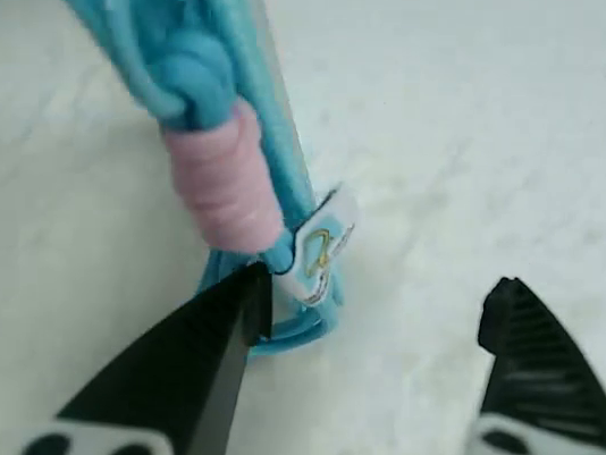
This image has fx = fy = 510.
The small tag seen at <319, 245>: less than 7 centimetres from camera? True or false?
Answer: false
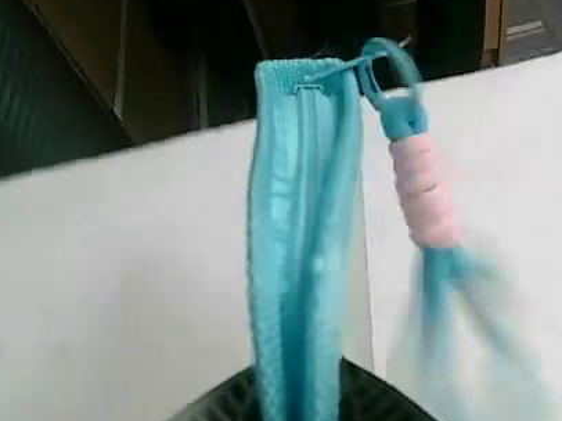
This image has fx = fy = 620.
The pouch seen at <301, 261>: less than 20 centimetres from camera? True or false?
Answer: true
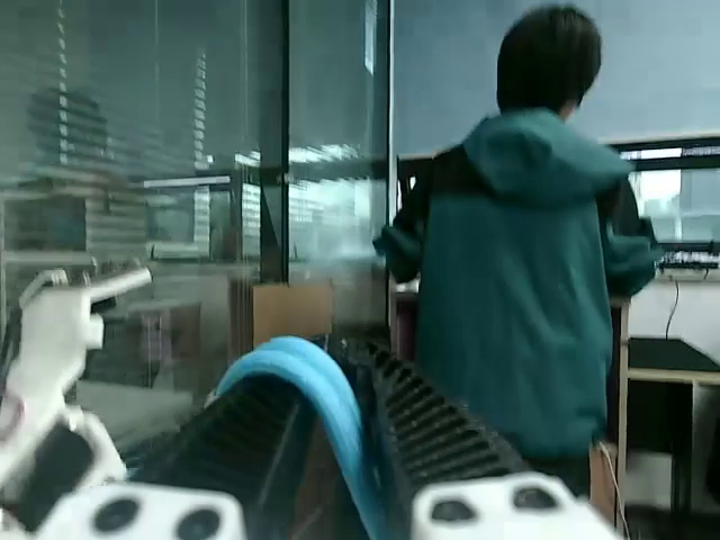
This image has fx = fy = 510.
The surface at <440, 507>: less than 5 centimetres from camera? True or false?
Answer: false
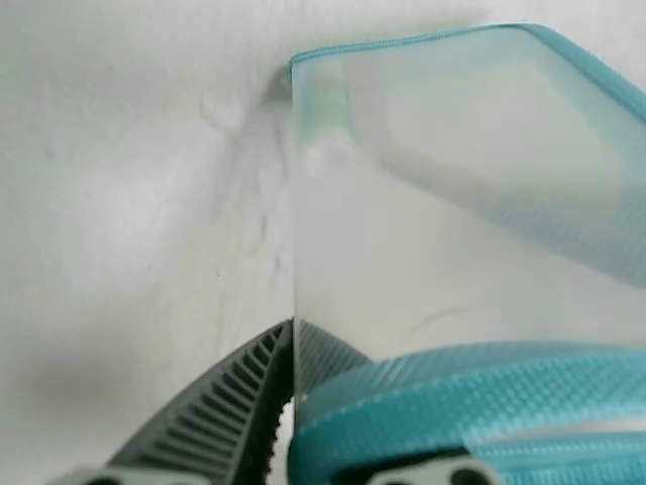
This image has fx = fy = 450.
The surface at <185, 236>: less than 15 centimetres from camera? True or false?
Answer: false
